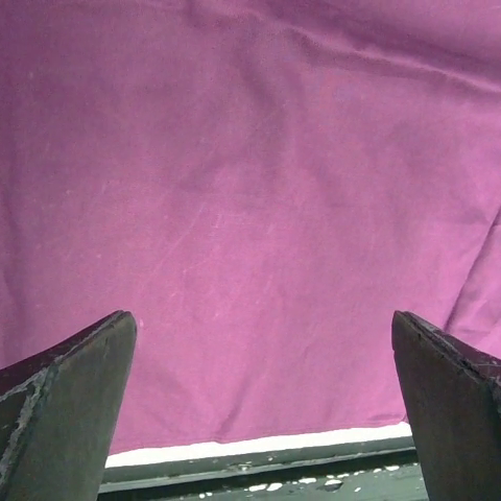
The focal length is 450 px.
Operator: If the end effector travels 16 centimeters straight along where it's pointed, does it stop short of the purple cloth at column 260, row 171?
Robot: no
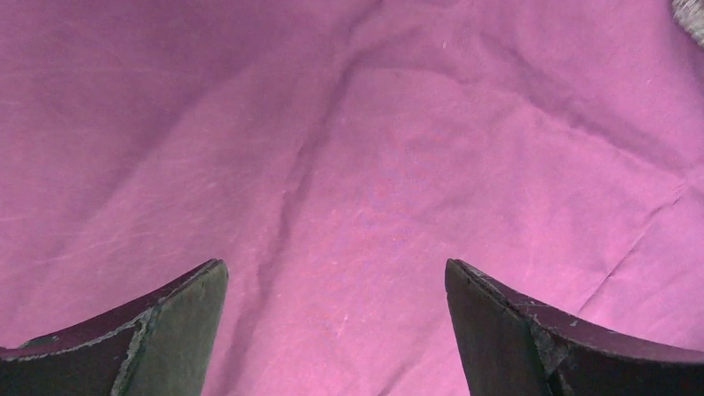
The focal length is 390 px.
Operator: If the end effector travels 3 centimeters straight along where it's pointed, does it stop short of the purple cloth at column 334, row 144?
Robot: yes
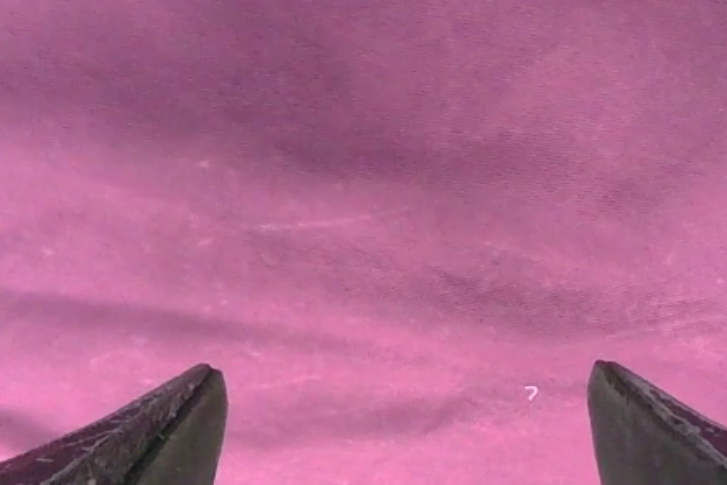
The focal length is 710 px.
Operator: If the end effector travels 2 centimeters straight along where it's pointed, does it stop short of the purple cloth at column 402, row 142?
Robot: yes
